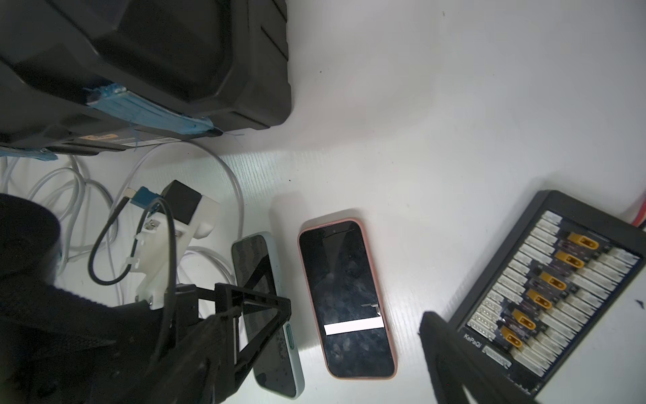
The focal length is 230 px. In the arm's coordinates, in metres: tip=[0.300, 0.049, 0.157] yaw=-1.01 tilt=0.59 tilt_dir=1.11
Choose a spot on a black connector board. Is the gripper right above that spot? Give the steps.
Black connector board: pixel (566, 261)
Where the gripper would land: (366, 259)
Error right in the image ≈ 0.147 m
Error up in the image ≈ 0.012 m
Image right, in the arm's axes = (cos(yaw), sin(yaw)) = (cos(-1.01), sin(-1.01)) = (0.532, -0.847)
Image up, in the arm's axes = (-sin(yaw), cos(yaw)) = (0.847, 0.532)
Move = error right × image right + error up × image up = 0.147 × (0.532, -0.847) + 0.012 × (0.847, 0.532) = (0.088, -0.118) m
New position = tip + move = (0.300, 0.049) + (0.088, -0.118) = (0.388, -0.069) m
Length of the move = √(0.088² + (-0.118)²) = 0.147 m
Lined up (within 0.02 m)? 0.147 ≥ 0.02, so no
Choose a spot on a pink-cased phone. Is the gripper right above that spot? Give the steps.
Pink-cased phone: pixel (348, 219)
Where the gripper would land: (366, 259)
Error right in the image ≈ -0.018 m
Error up in the image ≈ 0.036 m
Image right, in the arm's axes = (cos(yaw), sin(yaw)) = (cos(-1.01), sin(-1.01)) = (0.532, -0.847)
Image up, in the arm's axes = (-sin(yaw), cos(yaw)) = (0.847, 0.532)
Move = error right × image right + error up × image up = -0.018 × (0.532, -0.847) + 0.036 × (0.847, 0.532) = (0.021, 0.034) m
New position = tip + move = (0.300, 0.049) + (0.021, 0.034) = (0.321, 0.083) m
Length of the move = √(0.021² + 0.034²) = 0.040 m
Lined up (within 0.02 m)? 0.040 ≥ 0.02, so no
